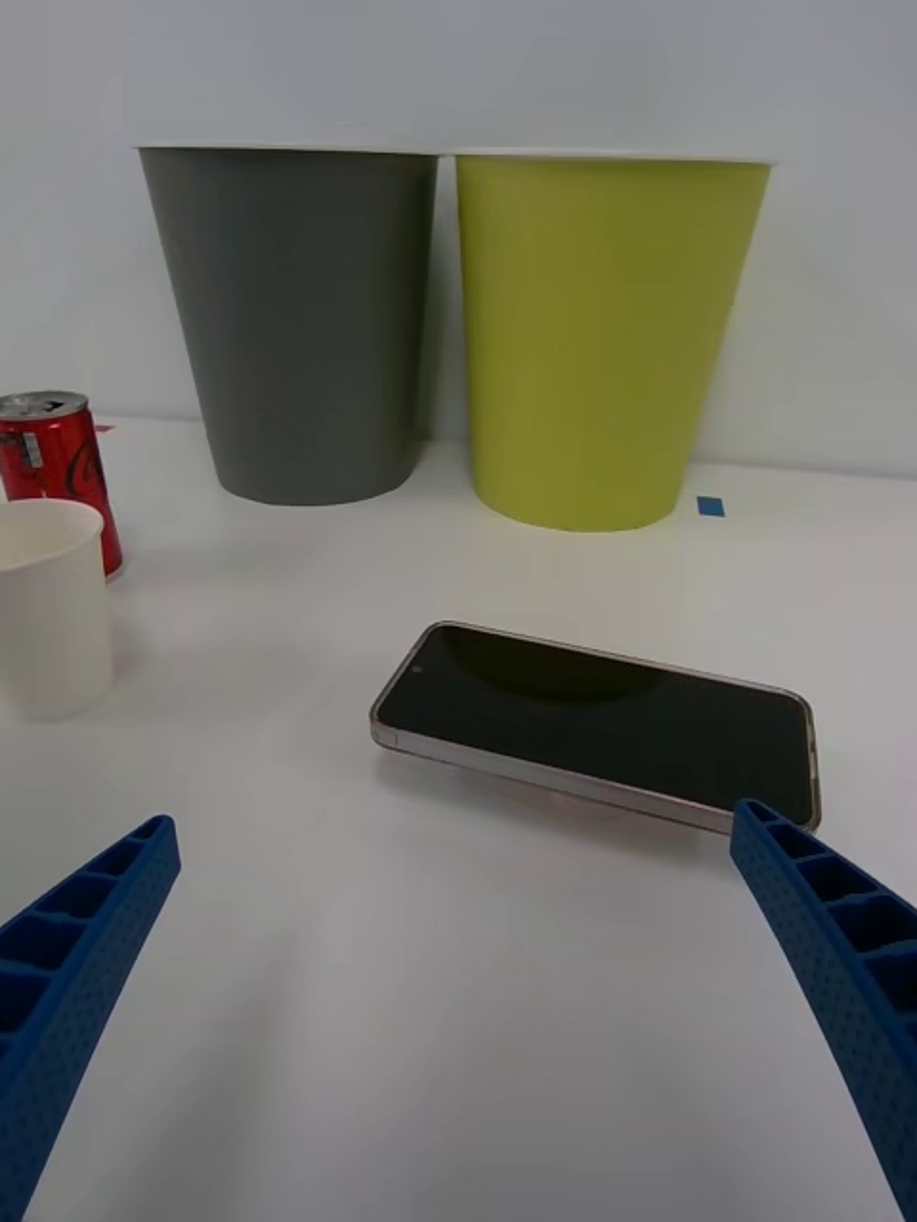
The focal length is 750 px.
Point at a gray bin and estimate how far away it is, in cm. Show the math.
Pixel: (300, 312)
Edges: (280, 503), (288, 152)
Apparent size = sqrt((288 - 280)^2 + (503 - 152)^2) = 351 px
Physical size: about 22.5 cm
Distance from the camera = focal length * physical size / apparent size = 750 * 22.5 / 351 = 48.1 cm
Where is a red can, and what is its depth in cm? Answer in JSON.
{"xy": [39, 443], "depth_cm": 39.0}
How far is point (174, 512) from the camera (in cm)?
53.8
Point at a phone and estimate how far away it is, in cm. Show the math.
Pixel: (696, 749)
Edges: (388, 684), (816, 774)
Apparent size = sqrt((816 - 388)^2 + (774 - 684)^2) = 437 px
Physical size: about 16.1 cm
Distance from the camera = focal length * physical size / apparent size = 750 * 16.1 / 437 = 27.6 cm
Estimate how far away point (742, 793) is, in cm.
25.4
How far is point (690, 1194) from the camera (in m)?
0.185
